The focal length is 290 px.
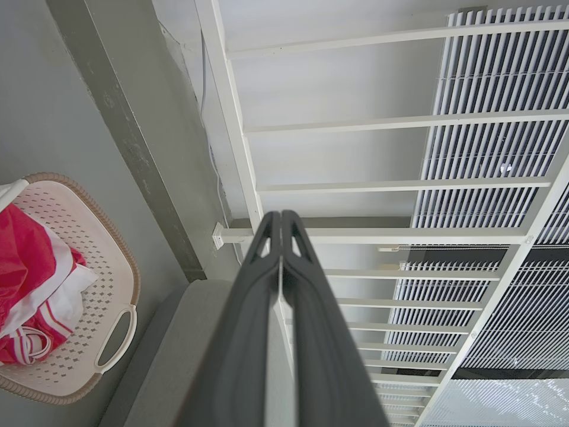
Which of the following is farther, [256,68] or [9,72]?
[256,68]

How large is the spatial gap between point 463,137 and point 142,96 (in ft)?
2.640

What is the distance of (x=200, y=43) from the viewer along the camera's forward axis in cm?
83.9

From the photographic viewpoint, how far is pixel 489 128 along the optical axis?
74.5 centimetres

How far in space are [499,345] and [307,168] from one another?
119.7 centimetres

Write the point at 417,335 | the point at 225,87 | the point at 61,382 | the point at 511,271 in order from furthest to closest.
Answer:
1. the point at 417,335
2. the point at 511,271
3. the point at 225,87
4. the point at 61,382

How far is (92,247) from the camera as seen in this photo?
471 millimetres

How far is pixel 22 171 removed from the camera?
16.97 inches

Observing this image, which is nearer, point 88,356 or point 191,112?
point 88,356

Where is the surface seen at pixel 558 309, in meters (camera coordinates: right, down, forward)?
(1.075, 0.377, 1.150)

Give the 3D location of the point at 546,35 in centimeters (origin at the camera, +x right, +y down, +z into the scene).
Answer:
(57.7, -39.1, 61.7)

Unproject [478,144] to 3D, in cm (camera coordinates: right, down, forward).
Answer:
(51.2, -18.3, 77.4)

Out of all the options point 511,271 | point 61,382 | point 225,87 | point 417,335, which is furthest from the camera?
point 417,335

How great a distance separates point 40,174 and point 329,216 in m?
1.033

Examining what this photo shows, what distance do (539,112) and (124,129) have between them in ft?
3.093

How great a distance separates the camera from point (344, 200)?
1169 mm

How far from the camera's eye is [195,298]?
2.409ft

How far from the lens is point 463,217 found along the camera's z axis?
0.944m

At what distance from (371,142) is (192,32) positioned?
67.1 cm

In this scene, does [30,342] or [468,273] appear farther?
[468,273]

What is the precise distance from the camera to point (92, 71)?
534 millimetres

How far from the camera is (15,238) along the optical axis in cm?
35.2

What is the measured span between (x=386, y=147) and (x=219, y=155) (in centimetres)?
61.2
